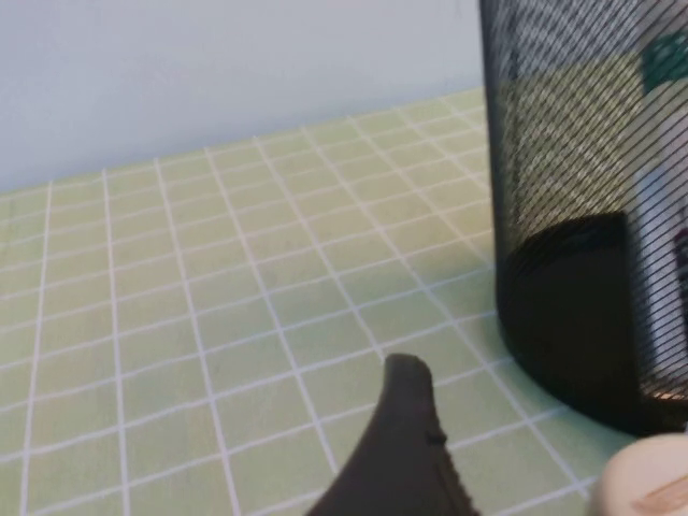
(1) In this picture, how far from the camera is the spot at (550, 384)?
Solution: about 32.1cm
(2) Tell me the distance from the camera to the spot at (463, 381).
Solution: about 33.8cm
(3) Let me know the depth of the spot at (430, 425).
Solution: about 8.4cm
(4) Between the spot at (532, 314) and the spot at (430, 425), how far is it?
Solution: about 28.7cm
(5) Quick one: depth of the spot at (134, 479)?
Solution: about 31.2cm
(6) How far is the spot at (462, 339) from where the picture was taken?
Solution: about 36.4cm
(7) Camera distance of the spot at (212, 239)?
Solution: about 48.2cm
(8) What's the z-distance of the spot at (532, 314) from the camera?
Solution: about 35.6cm
